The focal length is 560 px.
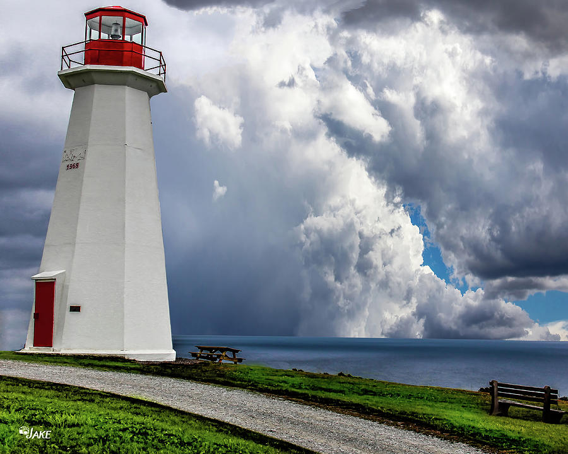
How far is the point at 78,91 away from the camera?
73.9ft

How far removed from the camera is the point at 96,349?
66.4 feet

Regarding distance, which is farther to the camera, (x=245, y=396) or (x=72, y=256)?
(x=72, y=256)

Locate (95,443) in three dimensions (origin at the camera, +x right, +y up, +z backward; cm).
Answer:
(-281, -324, -841)

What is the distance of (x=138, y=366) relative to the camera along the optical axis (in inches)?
703

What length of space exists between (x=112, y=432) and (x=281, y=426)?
358 cm

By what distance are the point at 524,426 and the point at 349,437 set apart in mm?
5489

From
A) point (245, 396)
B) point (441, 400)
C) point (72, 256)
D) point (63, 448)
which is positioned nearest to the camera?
point (63, 448)

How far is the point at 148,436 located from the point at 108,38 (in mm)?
18782

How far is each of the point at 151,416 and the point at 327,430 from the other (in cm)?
346

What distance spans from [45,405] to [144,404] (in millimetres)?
2153

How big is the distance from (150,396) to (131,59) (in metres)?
14.4

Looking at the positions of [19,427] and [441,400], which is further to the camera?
[441,400]

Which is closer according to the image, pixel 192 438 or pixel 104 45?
pixel 192 438

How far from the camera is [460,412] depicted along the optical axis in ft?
49.9

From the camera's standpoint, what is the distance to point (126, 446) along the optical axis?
8.49 m

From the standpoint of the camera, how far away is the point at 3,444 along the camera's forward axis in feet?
25.4

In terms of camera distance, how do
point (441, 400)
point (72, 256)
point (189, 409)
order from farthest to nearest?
point (72, 256), point (441, 400), point (189, 409)

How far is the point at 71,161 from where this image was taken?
21766 millimetres

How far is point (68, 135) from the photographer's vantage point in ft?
73.3

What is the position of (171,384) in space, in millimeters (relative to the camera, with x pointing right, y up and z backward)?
(-3007, -4220, -15031)

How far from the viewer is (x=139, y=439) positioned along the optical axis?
8.84 m

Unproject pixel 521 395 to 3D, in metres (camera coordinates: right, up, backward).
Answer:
(6.38, -4.52, -15.12)
